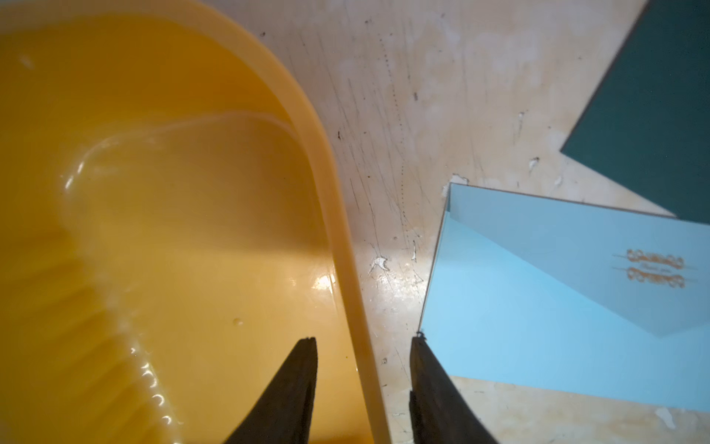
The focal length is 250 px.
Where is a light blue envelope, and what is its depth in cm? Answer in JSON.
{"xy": [568, 302], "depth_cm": 14.4}
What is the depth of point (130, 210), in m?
0.14
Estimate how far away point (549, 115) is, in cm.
12.1
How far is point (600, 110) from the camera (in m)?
0.12
